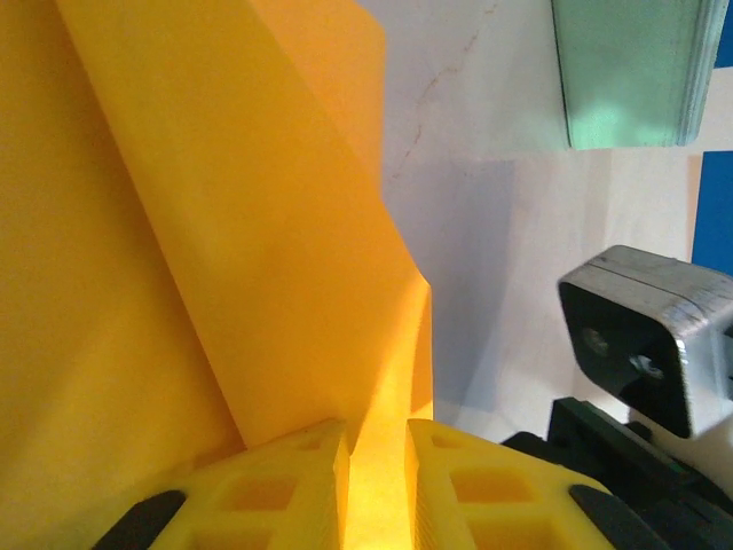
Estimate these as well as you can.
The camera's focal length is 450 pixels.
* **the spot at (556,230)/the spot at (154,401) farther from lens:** spot at (556,230)
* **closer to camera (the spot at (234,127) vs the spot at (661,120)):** spot at (234,127)
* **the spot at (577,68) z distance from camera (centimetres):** 31.2
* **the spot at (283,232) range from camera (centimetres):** 7.8
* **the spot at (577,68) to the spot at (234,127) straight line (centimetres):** 32.0
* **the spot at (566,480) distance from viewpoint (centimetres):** 6.5
